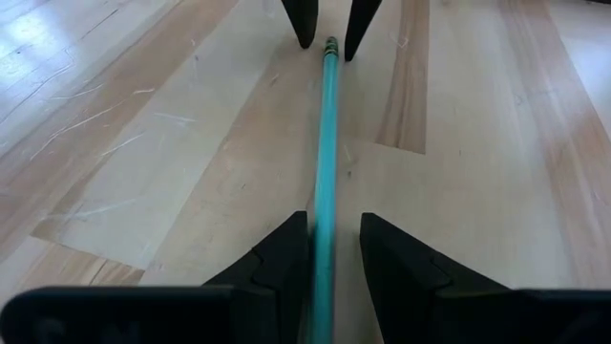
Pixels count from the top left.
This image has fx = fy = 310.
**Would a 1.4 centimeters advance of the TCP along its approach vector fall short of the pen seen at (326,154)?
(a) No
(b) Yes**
b

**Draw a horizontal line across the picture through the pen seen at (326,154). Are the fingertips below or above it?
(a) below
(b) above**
a

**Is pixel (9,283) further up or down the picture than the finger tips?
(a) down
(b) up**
a

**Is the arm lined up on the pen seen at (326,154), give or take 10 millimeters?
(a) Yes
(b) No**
b

